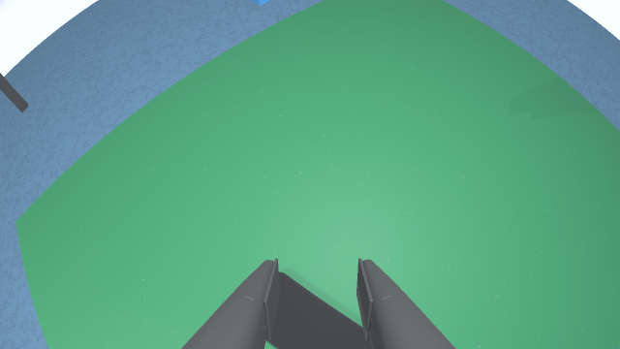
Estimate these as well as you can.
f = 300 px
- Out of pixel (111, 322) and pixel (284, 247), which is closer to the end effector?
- Comparing distances from the fingertips to pixel (111, 322) and to pixel (284, 247), the shorter one belongs to pixel (284, 247).
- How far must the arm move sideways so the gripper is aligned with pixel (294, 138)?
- Measured left/right from the fingertips, pixel (294, 138) sits 1.3 in left.
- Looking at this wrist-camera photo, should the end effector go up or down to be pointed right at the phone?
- From the wrist cam's viewpoint, getting the tool on the phone means going down.
